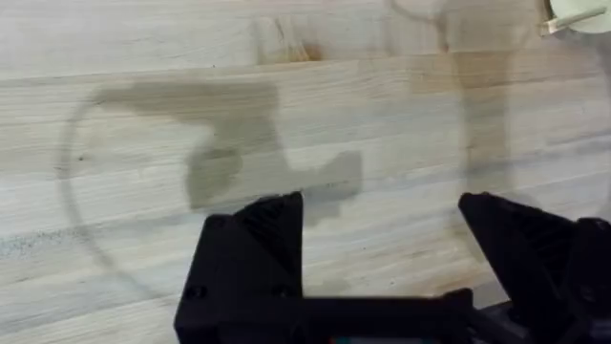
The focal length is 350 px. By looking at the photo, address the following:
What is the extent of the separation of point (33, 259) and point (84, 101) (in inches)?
6.15

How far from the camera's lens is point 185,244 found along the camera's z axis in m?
0.367

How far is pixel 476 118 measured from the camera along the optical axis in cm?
45.2

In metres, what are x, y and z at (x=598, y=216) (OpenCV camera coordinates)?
(0.466, 0.065, 0.549)

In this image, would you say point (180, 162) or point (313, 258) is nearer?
point (180, 162)

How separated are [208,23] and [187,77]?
0.057m

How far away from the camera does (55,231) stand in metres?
0.330

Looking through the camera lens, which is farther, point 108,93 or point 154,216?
point 154,216

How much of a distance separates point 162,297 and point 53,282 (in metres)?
0.101

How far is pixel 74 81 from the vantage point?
31.7 centimetres

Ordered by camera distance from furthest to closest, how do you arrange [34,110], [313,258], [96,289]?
[313,258], [96,289], [34,110]

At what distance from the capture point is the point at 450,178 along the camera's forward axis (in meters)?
0.453

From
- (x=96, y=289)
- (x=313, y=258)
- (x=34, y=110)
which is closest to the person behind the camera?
(x=34, y=110)

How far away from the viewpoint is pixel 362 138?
409 mm

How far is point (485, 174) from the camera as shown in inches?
18.50

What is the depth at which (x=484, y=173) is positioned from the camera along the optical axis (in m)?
0.469

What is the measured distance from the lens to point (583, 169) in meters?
0.523

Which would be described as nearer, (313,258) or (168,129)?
(168,129)

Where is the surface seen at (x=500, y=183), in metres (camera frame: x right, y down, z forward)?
(0.273, 0.012, 0.480)

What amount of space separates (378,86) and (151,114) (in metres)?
0.249

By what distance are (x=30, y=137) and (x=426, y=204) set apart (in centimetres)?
43.3

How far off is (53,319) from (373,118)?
394 mm

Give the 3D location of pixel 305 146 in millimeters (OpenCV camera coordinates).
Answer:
(3, -32, 390)
